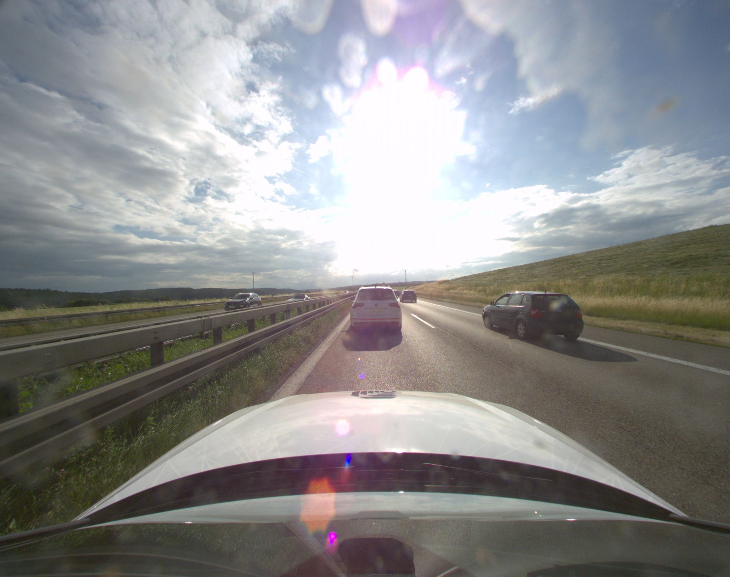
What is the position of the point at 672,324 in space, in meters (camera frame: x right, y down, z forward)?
(12.31, 1.50, 11.11)

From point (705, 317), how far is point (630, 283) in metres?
21.5

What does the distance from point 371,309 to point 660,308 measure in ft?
45.6

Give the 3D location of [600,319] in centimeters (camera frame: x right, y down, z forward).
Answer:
(1130, 159, 1341)

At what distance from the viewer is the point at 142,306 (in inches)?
776

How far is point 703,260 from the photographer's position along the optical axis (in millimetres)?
32650

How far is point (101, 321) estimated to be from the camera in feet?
53.4

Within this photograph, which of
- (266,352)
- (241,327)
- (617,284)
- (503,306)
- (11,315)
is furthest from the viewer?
(617,284)

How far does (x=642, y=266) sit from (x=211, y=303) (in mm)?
56672

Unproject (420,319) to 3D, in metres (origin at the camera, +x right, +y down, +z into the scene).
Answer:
(2.50, 1.60, 13.53)

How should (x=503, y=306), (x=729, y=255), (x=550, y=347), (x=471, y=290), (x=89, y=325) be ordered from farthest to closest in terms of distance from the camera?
(x=471, y=290) > (x=729, y=255) > (x=89, y=325) > (x=503, y=306) > (x=550, y=347)

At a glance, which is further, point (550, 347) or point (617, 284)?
point (617, 284)

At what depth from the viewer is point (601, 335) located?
345 inches

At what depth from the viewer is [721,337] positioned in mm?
8126

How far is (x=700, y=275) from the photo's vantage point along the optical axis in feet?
75.8

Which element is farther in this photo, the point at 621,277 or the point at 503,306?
the point at 621,277

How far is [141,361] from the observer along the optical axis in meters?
4.51

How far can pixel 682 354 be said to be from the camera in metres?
6.18

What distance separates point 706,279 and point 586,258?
58.2m

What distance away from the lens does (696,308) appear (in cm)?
1151

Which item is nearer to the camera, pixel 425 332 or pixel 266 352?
pixel 266 352

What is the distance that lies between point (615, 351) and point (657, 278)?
99.4 feet

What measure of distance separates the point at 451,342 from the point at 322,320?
5.04 meters
